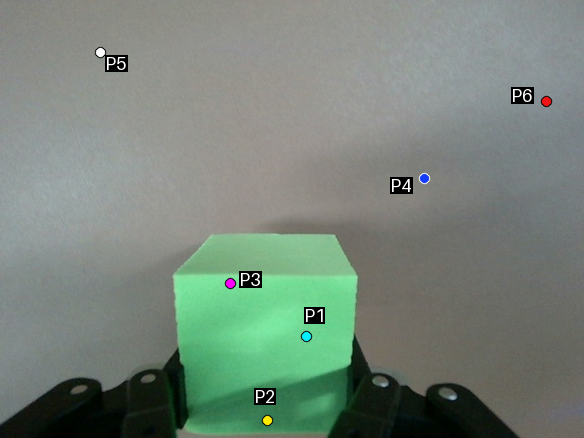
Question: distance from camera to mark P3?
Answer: 113 mm.

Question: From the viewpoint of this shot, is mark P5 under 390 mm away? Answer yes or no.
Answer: Yes.

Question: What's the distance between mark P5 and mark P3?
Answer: 168 mm.

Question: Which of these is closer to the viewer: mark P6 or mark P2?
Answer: Mark P2.

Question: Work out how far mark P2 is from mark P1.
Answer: 34 mm.

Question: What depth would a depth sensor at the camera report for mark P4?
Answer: 218 mm.

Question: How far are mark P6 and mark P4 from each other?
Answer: 88 mm.

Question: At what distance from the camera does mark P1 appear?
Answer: 117 mm.

